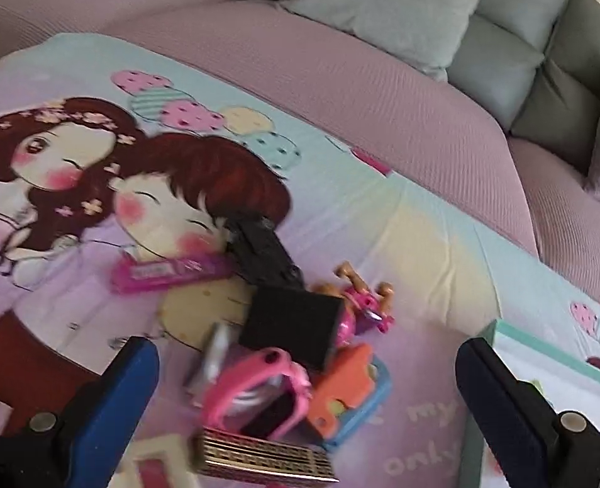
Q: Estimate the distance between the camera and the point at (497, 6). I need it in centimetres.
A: 77.3 cm
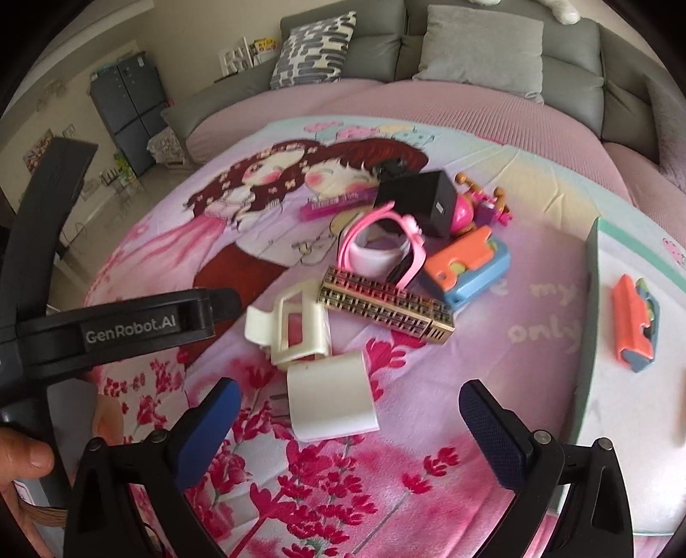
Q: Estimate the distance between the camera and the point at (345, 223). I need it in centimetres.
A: 23.1 cm
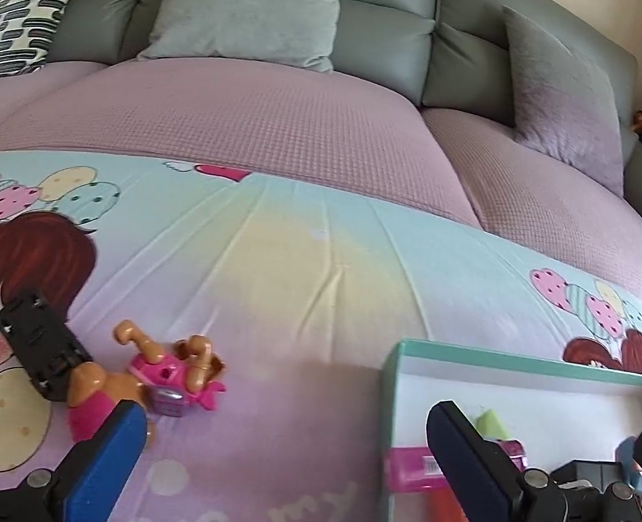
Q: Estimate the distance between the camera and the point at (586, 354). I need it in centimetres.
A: 23.8 cm
